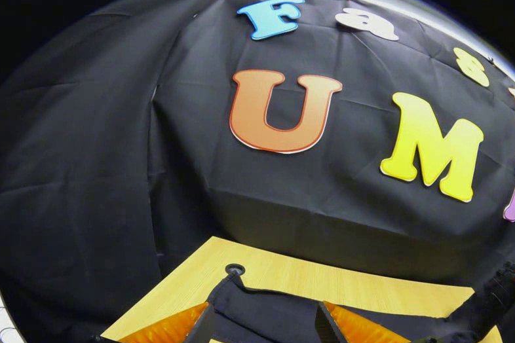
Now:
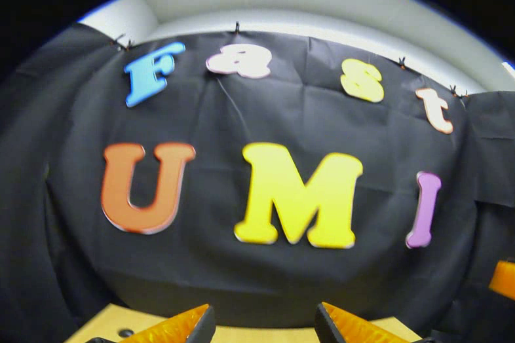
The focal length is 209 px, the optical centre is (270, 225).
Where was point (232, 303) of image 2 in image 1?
[362, 239]
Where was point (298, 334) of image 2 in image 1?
[401, 283]
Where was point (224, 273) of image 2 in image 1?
[362, 211]
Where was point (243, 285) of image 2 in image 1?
[374, 225]
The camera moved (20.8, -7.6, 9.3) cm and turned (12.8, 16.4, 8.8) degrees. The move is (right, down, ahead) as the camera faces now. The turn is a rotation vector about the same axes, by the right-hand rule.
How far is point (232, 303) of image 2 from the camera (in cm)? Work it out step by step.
Same point in image 1: (362, 239)
Lens distortion: too large to triangulate
Depth ≈ 52.0 cm
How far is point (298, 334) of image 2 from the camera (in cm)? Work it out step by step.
Same point in image 1: (401, 283)
Lens distortion: too large to triangulate
Depth ≈ 55.5 cm
